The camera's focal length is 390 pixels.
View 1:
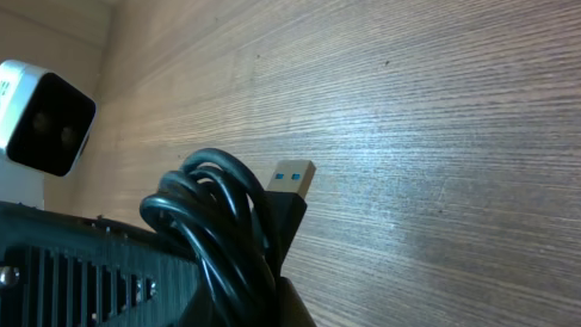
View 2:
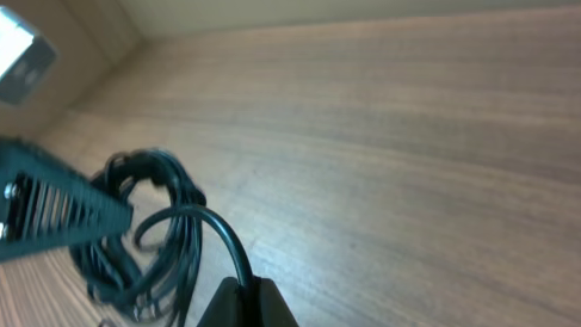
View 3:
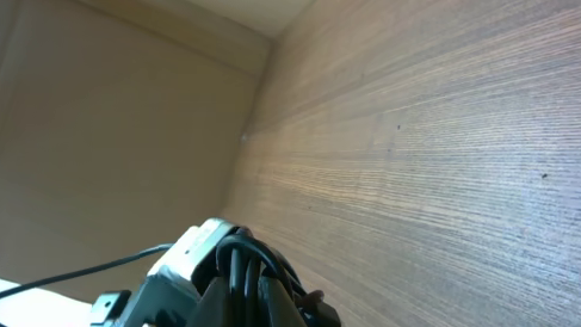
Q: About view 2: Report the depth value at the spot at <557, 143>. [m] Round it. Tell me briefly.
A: The depth is 0.33 m.
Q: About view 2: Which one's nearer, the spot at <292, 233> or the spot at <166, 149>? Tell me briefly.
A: Closer: the spot at <292, 233>
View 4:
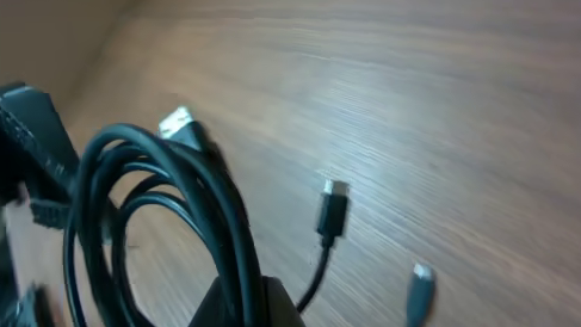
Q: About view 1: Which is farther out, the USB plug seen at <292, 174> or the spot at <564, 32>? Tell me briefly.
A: The spot at <564, 32> is deeper.
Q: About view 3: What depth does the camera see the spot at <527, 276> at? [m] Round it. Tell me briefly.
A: Approximately 0.23 m.
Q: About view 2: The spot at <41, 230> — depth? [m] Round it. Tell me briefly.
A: It's about 0.19 m away.
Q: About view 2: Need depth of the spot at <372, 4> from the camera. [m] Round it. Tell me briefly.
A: 0.56 m from the camera.
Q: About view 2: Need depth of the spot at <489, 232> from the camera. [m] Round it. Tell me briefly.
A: Around 0.30 m.
